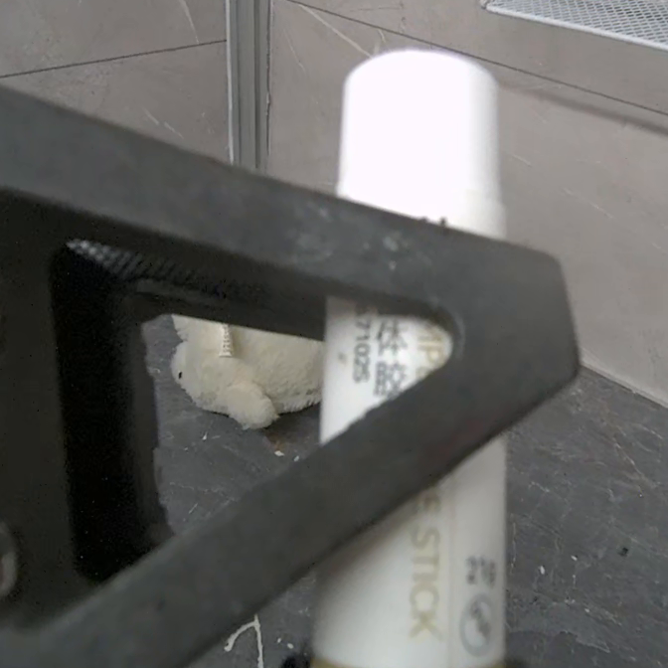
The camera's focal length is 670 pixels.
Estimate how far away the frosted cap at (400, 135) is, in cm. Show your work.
Physical size ≈ 2.1 cm
Edges: (342, 131), (497, 142)
Size in pixels = √((497 - 342)² + (142 - 131)²) = 155 px
Distance from the camera = focal length × physical size / size in pixels = 670 × 2.1 / 155 = 9.1 cm
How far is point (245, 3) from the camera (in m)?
0.742
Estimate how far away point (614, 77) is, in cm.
56.1
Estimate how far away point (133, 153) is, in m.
0.068
